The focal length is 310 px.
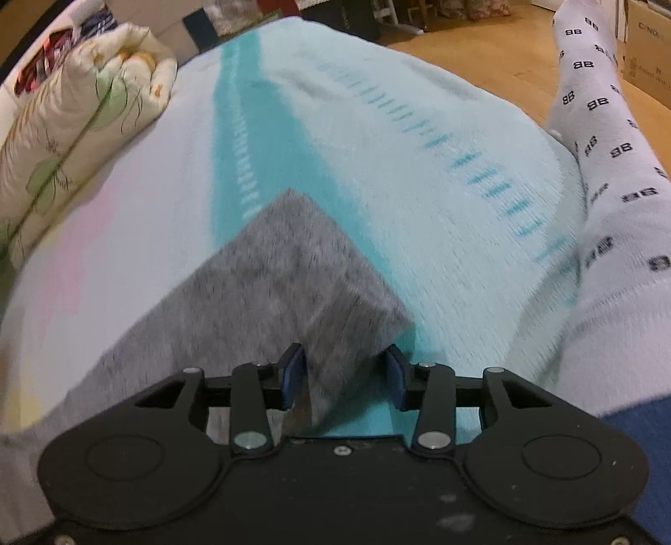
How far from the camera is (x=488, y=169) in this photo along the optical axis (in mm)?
193

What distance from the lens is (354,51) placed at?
0.376 meters

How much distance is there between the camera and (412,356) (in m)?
0.153

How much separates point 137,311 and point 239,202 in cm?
13.8

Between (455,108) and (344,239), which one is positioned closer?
(344,239)

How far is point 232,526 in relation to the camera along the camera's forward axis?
0.035m

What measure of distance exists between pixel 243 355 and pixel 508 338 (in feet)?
0.453

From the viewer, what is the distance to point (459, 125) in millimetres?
225

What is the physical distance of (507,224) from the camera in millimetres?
170

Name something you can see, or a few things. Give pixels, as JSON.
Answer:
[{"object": "folded floral quilt", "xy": [63, 138]}, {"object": "white printed sock", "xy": [607, 146]}]

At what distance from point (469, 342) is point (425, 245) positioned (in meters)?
0.065

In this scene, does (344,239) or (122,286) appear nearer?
(344,239)

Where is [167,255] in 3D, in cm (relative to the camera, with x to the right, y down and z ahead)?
(-16.5, -2.3, 26.1)

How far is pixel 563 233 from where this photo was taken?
0.154m

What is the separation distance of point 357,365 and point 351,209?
118 mm

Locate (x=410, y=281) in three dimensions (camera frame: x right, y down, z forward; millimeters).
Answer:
(38, 1, 174)

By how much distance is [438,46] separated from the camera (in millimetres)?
1127

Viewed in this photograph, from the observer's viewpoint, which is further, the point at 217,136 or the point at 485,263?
the point at 217,136
